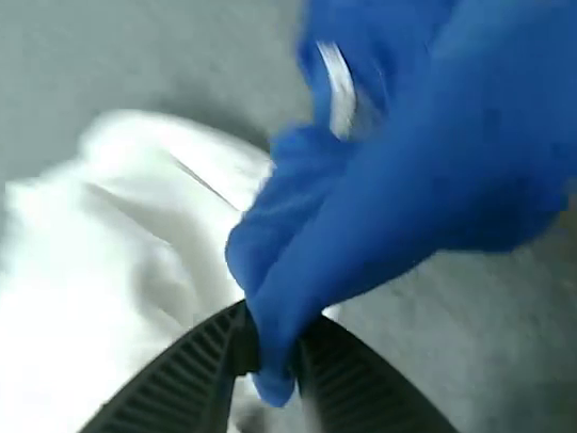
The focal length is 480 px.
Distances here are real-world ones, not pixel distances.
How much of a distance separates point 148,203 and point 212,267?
56 mm

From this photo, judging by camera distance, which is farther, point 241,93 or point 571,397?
point 241,93

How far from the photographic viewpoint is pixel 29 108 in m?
0.37

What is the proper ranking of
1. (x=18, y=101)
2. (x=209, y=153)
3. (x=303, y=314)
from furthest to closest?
(x=18, y=101)
(x=209, y=153)
(x=303, y=314)

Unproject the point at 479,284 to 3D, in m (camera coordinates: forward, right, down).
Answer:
(0.260, 0.104, 0.037)

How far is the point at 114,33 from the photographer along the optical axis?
13.77 inches

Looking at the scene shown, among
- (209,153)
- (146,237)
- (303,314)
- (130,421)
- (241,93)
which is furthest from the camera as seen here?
(241,93)

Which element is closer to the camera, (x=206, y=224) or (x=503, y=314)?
(x=503, y=314)

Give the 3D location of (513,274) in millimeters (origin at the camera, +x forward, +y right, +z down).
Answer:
(255, 120, 31)

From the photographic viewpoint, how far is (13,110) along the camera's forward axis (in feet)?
1.24

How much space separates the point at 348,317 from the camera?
0.924 feet

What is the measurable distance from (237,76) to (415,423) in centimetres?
27.1

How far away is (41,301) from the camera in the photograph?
9.48 inches

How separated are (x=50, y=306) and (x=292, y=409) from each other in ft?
0.48

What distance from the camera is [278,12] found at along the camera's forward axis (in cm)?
31.0

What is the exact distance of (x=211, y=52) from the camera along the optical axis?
324 millimetres

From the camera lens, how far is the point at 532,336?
0.25m

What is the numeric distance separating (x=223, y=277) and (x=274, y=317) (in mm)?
170

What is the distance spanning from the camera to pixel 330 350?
0.11m

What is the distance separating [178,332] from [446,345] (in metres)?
0.14

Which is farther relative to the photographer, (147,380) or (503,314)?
(503,314)

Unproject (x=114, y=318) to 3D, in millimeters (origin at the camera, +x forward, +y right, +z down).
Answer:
(221, -80, 47)

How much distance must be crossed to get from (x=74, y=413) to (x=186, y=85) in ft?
0.69
